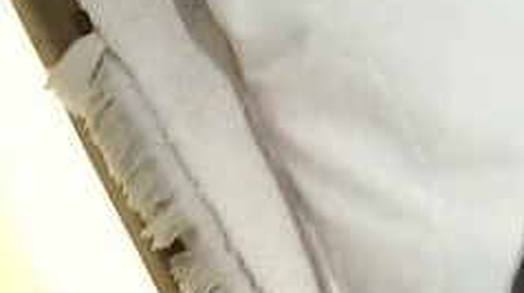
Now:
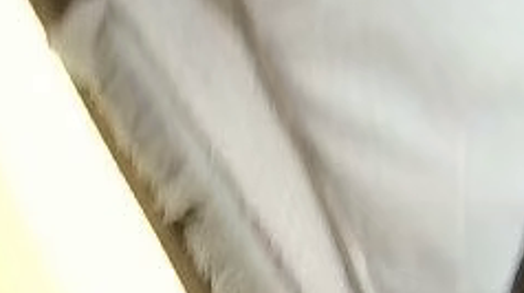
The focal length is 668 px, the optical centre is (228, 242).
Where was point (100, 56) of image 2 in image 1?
[95, 91]
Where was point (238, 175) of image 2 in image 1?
[225, 212]
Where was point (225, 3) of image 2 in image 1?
[217, 52]
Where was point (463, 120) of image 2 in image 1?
[435, 172]
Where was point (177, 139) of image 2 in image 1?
[168, 175]
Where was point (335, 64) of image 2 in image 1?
[318, 115]
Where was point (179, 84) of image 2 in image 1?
[172, 124]
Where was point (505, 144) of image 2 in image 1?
[473, 196]
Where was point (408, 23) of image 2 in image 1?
[386, 80]
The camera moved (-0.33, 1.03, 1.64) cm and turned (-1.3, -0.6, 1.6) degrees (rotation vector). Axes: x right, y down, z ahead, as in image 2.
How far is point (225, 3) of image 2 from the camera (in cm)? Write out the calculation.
In image 1: (217, 52)
Lens distortion: small
Corrected for the turn = (217, 52) rotated by (1.3, 0.6, -1.6) degrees = (218, 36)
Shift in y = 36 - 3 = 33 px
Pixels from centre = 36 - 242 = -206 px
Depth = (focal length × move down - pixels from centre × move ahead) / shift = (668 × 1.03 - (-206) × 1.64) / 33 = (688.04 - (-337.84)) / 33 = 1025.88 / 33 = 31.1 cm
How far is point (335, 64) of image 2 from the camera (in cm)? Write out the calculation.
In image 1: (318, 115)
Lens distortion: small
Corrected for the turn = (318, 115) rotated by (1.3, 0.6, -1.6) degrees = (322, 96)
Shift in y = 96 - 64 = 32 px
Pixels from centre = 96 - 242 = -146 px
Depth = (focal length × move down - pixels from centre × move ahead) / shift = (668 × 1.03 - (-146) × 1.64) / 32 = (688.04 - (-239.44)) / 32 = 927.48 / 32 = 29.0 cm
